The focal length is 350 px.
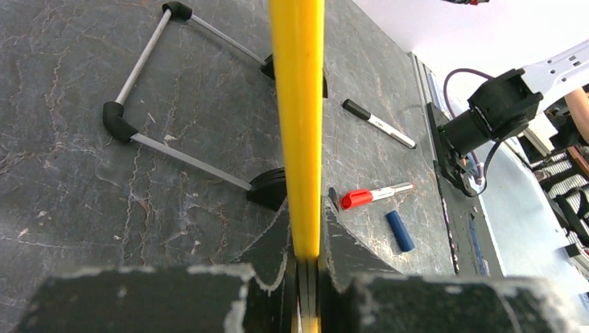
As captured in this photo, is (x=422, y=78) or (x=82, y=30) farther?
(x=422, y=78)

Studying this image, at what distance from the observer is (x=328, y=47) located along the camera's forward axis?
1.595 ft

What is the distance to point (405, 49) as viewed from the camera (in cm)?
78.8

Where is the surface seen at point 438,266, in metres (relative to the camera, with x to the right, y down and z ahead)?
(0.154, 0.108, 0.367)

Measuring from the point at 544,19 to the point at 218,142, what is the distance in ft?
2.631

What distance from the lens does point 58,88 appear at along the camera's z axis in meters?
0.200

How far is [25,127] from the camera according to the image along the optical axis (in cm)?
17.9

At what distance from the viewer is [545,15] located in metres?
0.702

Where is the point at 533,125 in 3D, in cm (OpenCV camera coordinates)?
(97.2, -16.8, 134.9)

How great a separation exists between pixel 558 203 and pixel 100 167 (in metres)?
4.239

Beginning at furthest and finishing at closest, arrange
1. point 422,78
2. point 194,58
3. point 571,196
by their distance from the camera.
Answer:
point 571,196 → point 422,78 → point 194,58

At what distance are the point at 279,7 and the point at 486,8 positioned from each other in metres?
0.838

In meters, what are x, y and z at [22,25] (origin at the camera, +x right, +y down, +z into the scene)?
(-0.156, -0.081, 0.206)

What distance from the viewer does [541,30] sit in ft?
2.382

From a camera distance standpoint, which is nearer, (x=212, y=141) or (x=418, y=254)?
(x=212, y=141)

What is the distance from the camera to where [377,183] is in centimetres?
37.4

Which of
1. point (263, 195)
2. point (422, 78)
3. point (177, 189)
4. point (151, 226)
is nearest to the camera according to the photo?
point (151, 226)

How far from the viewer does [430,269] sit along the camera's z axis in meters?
0.354

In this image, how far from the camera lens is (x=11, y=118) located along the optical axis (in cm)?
17.7

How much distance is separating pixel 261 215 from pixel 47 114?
5.41 inches

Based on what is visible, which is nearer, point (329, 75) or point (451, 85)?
point (329, 75)

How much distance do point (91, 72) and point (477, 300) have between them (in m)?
0.245

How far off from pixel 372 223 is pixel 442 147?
29.0cm
